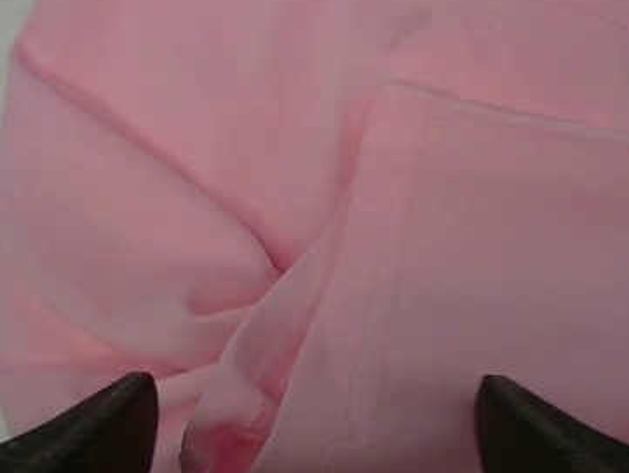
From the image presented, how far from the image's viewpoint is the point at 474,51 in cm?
22.3

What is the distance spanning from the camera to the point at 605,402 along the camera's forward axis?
17.6cm

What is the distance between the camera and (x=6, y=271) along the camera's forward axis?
25.8 cm

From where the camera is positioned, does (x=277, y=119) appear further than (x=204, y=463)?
Yes

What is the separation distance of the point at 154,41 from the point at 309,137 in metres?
0.070

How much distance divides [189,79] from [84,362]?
0.107m

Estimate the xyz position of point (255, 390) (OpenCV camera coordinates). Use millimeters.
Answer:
(-15, 39, 171)

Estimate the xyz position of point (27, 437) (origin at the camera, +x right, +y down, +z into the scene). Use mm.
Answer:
(-44, 31, 103)

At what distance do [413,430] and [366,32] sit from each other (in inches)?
5.35

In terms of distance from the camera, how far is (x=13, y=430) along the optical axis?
0.248 meters

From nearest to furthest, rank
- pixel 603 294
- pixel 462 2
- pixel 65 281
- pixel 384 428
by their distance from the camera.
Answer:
pixel 384 428 < pixel 603 294 < pixel 462 2 < pixel 65 281

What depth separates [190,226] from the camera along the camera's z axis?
0.238 metres

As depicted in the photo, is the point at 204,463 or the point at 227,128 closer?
the point at 204,463

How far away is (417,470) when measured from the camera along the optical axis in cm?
15.5

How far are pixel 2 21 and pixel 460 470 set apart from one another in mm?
237

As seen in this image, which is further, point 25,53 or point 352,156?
point 25,53

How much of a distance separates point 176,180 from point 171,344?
58 mm

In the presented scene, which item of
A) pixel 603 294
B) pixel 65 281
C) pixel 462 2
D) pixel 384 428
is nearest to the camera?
pixel 384 428

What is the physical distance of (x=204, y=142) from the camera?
0.243 meters

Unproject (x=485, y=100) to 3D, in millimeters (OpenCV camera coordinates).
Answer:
(54, -43, 220)

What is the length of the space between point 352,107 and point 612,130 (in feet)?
0.265

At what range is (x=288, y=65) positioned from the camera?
0.239m

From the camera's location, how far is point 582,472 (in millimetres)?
86
